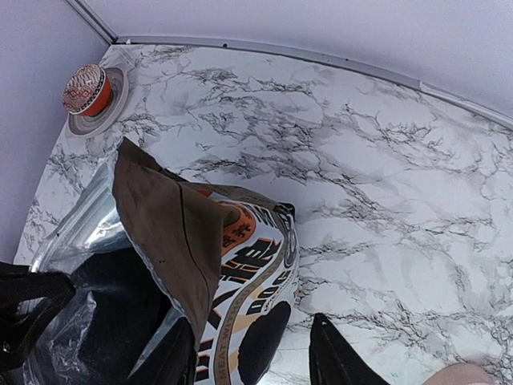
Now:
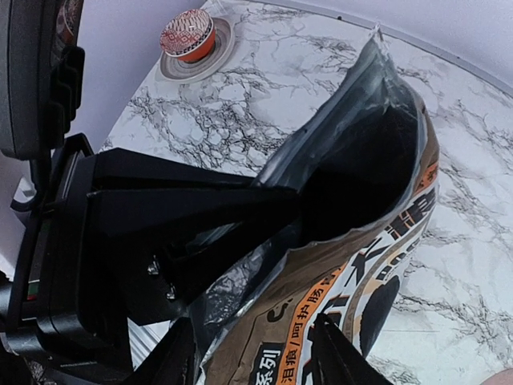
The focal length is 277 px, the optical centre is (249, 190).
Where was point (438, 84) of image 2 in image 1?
[322, 93]
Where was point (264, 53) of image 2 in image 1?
[155, 96]
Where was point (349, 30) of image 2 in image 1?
[231, 57]
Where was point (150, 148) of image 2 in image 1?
[68, 203]
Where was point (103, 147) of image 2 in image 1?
[32, 207]
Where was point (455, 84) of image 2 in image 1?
[342, 89]
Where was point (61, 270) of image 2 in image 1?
out of view
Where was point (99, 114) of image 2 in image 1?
[24, 175]
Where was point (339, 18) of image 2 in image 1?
[224, 45]
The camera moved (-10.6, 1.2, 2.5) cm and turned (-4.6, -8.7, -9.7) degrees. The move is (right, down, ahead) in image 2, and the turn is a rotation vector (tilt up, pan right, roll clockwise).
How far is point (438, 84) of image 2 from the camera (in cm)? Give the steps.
Same point in image 1: (322, 93)
Lens distortion: too large to triangulate
Estimated depth ≈ 37.0 cm
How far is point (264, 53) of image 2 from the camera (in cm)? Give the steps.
Same point in image 1: (155, 96)
Lens distortion: too large to triangulate
Estimated depth ≈ 50.4 cm
